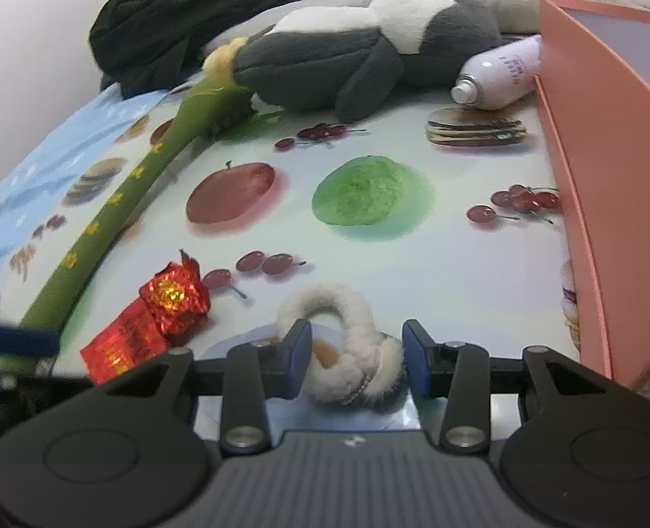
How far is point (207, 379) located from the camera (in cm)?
9.1

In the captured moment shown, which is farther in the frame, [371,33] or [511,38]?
[511,38]

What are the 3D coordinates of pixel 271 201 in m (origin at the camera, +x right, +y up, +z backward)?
(-0.043, 0.049, -0.292)

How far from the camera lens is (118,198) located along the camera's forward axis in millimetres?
302

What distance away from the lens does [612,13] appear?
8.44 inches

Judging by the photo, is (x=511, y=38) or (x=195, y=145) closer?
(x=195, y=145)

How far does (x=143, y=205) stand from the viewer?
1.110ft

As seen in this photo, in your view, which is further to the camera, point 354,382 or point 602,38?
point 602,38

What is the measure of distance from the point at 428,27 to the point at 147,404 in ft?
1.230

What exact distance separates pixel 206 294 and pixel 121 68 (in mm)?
730

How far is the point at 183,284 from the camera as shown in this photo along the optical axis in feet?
0.698

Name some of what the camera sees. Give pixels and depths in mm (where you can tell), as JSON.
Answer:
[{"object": "white spray bottle", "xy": [500, 74], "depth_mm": 292}, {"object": "grey-and-white plush toy", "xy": [350, 56], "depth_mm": 324}, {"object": "white fluffy ring", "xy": [350, 345]}, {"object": "orange cardboard box", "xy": [629, 178], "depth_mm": 102}]

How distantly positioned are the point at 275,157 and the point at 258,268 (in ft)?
0.477

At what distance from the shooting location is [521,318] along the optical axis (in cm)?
17.2

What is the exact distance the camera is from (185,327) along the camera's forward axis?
0.680 ft

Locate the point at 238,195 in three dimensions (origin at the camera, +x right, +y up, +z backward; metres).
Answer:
(-0.074, 0.057, -0.309)

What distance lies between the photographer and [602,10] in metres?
0.218

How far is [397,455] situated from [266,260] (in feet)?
0.654
